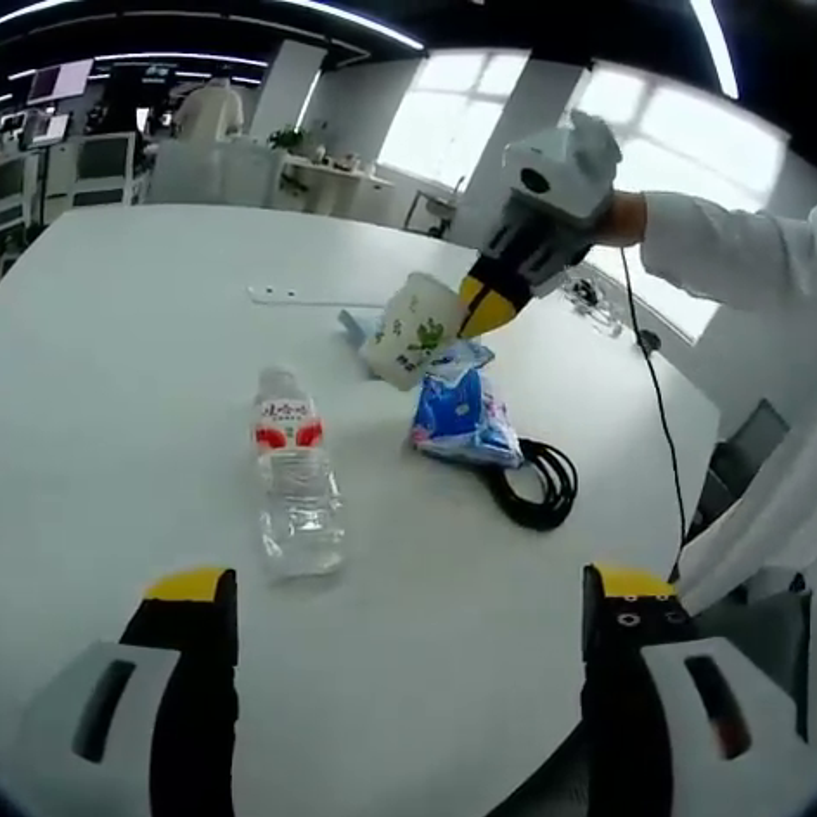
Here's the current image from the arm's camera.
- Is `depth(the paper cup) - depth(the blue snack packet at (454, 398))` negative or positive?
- negative
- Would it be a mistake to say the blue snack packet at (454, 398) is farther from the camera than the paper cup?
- no
